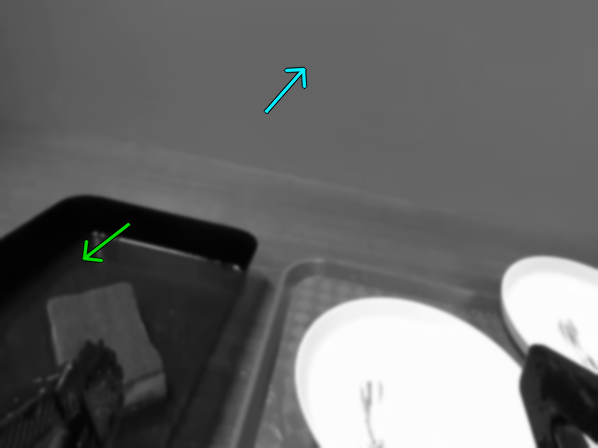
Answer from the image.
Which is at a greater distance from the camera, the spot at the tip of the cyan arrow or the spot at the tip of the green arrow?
spot at the tip of the cyan arrow

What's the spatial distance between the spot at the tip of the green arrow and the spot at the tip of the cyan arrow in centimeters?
35.4

